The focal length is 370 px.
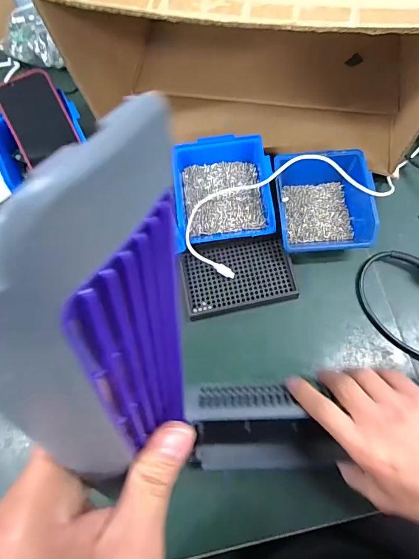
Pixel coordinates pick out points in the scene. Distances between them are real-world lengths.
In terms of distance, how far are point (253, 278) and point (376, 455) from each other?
0.763 feet

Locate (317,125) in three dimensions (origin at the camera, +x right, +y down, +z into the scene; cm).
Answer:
(16.7, -23.7, 54.2)

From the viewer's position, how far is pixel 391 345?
425 millimetres

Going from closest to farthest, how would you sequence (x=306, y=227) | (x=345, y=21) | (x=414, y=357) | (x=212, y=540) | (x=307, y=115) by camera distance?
1. (x=345, y=21)
2. (x=212, y=540)
3. (x=414, y=357)
4. (x=306, y=227)
5. (x=307, y=115)

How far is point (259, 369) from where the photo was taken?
16.82 inches

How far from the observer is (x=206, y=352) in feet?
1.41

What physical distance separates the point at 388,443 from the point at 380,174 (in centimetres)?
34.6

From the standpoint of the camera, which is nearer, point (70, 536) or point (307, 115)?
point (70, 536)

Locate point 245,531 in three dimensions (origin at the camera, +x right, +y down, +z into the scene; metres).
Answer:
(0.037, 0.246, 0.377)

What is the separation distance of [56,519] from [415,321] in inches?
16.30

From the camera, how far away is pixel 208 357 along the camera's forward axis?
1.407 ft

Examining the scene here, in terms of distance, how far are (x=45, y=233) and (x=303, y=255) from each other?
0.42 m

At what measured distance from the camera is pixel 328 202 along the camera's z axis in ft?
1.57

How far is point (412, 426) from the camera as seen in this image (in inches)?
11.45

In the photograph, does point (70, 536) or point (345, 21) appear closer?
point (70, 536)

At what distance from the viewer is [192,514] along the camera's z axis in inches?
14.98

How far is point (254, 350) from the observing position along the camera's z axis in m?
0.43

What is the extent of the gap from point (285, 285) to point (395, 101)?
0.34 metres

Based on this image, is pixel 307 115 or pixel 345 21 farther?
pixel 307 115

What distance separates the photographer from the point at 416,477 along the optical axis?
0.28 meters

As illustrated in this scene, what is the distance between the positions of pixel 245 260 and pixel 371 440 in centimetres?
24.5

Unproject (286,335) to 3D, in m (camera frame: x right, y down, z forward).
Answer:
(0.093, 0.065, 0.438)

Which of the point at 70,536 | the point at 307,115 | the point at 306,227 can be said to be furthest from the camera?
the point at 307,115
